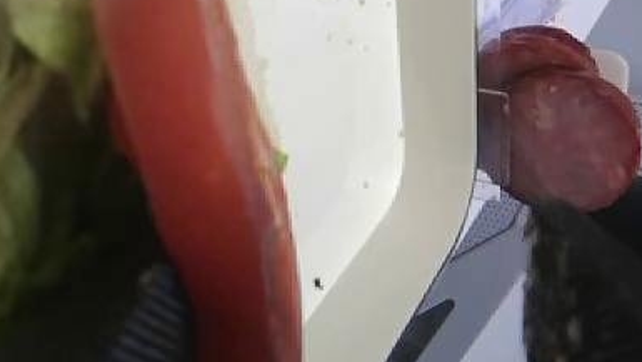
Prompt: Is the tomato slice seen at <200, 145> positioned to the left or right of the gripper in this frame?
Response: left

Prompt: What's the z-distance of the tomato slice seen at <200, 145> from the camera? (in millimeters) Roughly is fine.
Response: 95

